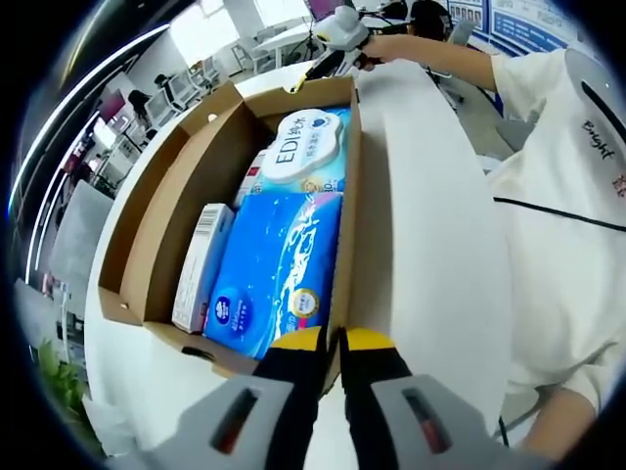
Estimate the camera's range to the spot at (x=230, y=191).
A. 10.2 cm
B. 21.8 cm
B
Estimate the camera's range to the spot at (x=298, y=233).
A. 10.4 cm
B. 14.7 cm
B
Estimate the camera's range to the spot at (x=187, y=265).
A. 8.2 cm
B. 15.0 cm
B
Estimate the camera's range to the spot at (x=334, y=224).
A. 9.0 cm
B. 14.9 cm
B
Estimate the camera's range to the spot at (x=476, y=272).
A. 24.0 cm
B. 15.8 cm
B
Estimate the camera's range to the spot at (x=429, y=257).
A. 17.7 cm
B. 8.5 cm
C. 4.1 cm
A
